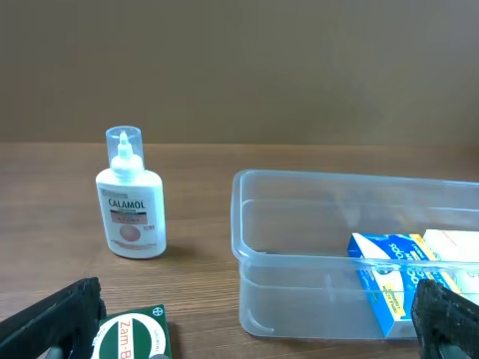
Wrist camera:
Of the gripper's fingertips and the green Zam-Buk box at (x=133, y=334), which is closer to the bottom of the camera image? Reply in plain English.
The green Zam-Buk box at (x=133, y=334) is nearer the bottom of the camera image than the gripper's fingertips.
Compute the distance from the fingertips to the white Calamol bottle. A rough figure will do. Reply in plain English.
From the end effector fingertips to the white Calamol bottle it is 232 mm.
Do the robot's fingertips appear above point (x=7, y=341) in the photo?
Yes.
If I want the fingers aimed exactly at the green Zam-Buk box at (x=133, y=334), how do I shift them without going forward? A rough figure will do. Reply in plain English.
Before approaching the green Zam-Buk box, the arm must first move 92 mm to the left and 135 mm down.
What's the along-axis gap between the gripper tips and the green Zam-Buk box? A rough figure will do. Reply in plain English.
Along the gripper's pointing direction, the green Zam-Buk box lies ahead of the fingertips by 92 mm.
